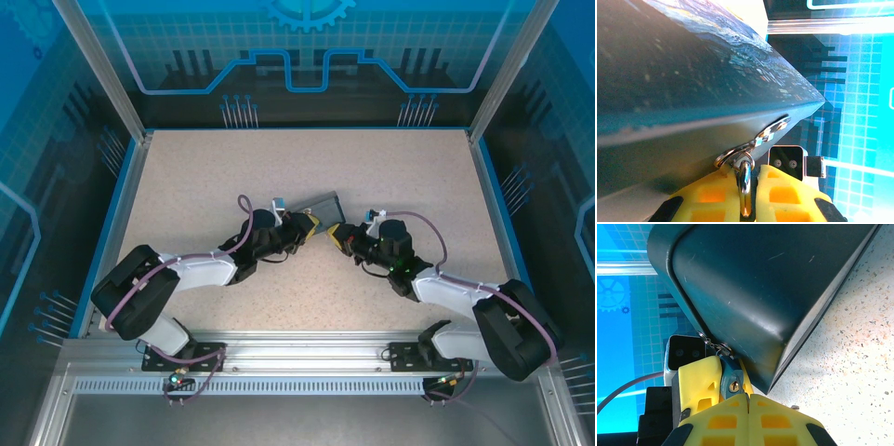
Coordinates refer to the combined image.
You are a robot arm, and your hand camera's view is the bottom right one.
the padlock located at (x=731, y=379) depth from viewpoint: 114 mm.
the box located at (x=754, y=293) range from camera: 67 mm.
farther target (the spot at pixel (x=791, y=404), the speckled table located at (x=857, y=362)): The spot at pixel (x=791, y=404).
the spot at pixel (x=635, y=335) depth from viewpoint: 714 mm.
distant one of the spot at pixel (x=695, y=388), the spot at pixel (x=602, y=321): The spot at pixel (x=602, y=321).
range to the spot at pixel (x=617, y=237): 612 mm.
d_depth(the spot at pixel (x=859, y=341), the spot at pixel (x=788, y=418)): 118 mm.
